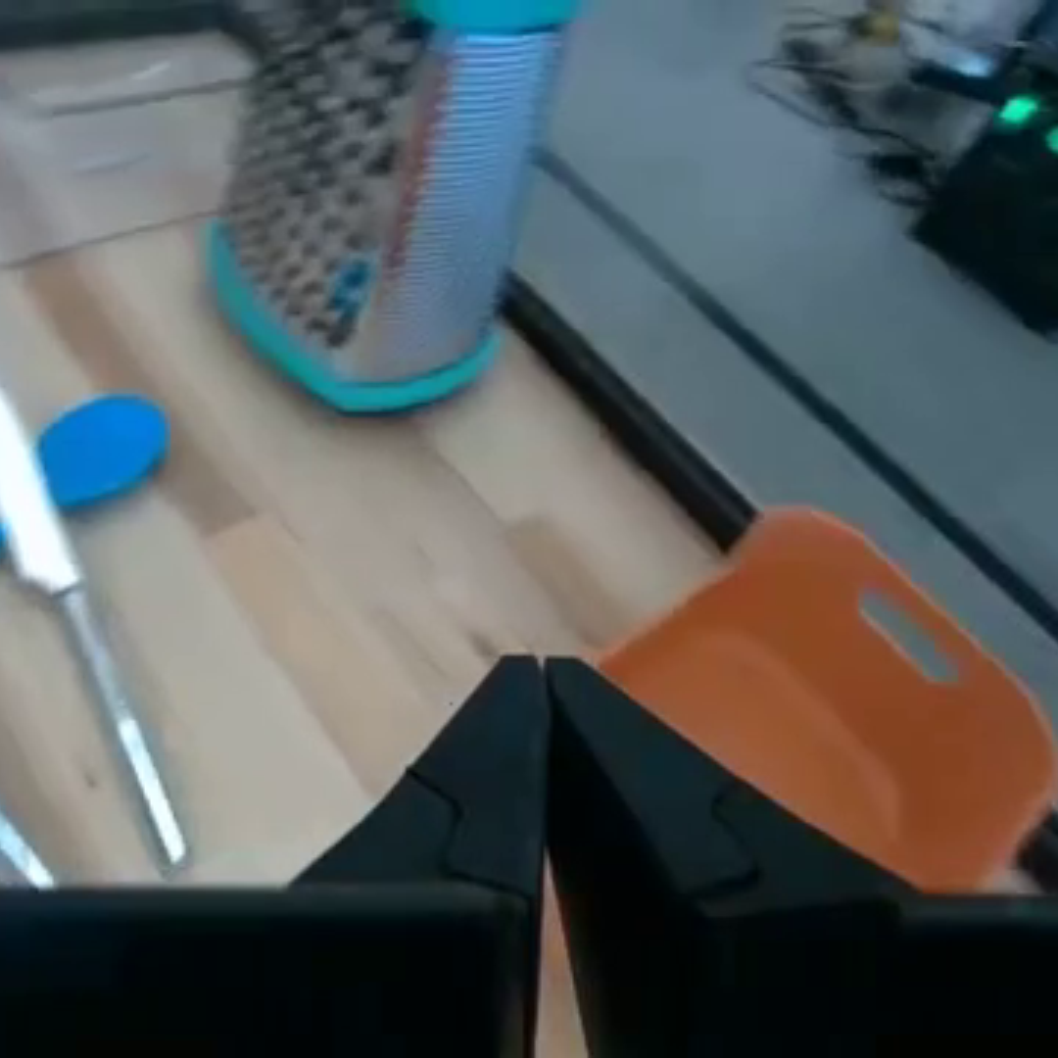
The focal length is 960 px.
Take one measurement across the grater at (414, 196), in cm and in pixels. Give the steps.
Actual size ≈ 13.7 cm
Edge pixels: (232, 163), (518, 216)
Apparent size = sqrt((518 - 232)^2 + (216 - 163)^2) = 291 px
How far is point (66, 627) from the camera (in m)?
0.366
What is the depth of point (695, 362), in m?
2.144
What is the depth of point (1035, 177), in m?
2.456
